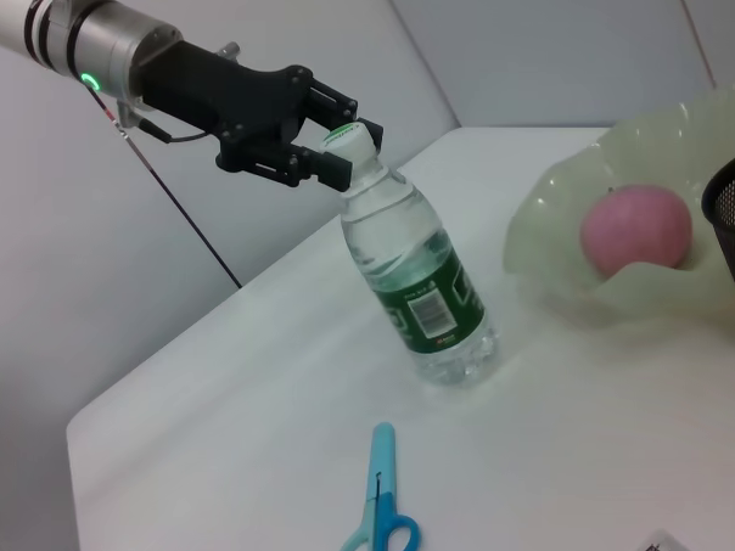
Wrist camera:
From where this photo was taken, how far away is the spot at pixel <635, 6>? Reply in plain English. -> The depth at the spot at pixel <635, 6> is 59 cm.
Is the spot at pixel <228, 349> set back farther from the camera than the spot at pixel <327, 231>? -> Nope
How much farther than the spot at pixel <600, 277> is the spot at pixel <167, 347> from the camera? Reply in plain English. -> Depth-wise, the spot at pixel <167, 347> exceeds the spot at pixel <600, 277> by 36 cm.
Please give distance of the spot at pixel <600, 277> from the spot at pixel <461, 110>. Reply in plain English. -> distance from the spot at pixel <600, 277> to the spot at pixel <461, 110> is roughly 48 cm
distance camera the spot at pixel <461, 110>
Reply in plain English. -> The spot at pixel <461, 110> is at a depth of 92 cm.
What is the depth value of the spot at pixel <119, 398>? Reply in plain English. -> The depth at the spot at pixel <119, 398> is 80 cm.
